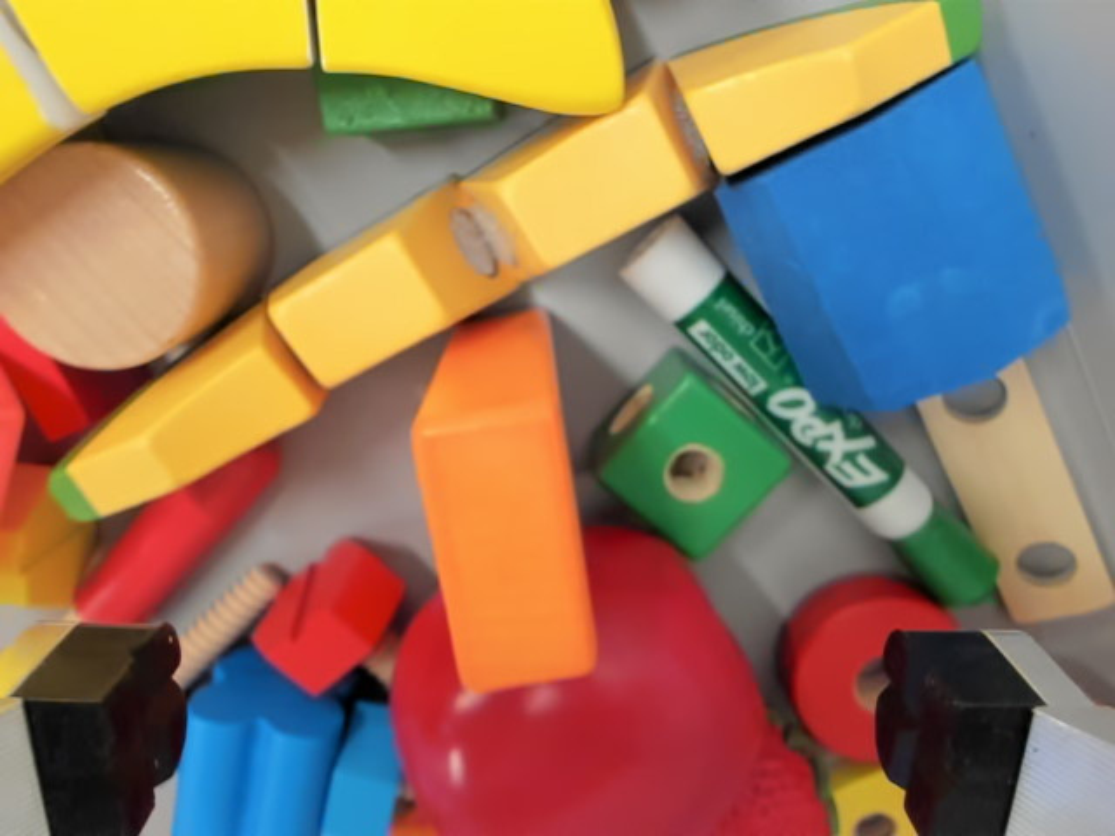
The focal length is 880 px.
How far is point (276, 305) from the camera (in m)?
0.17
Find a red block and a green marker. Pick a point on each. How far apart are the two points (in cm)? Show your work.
Red block: pixel (326, 619), depth ≈ 19.9 cm
Green marker: pixel (671, 270), depth ≈ 19.3 cm
Difference in the image plane ≈ 10.9 cm
Depth difference = 19.9 - 19.3 = 0.6 cm
Straight-line distance = sqrt(difference in the image plane^2 + depth difference^2) = sqrt(10.9^2 + 0.6^2) = 10.9 cm
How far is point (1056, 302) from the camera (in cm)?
16.5
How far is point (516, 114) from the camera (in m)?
0.20
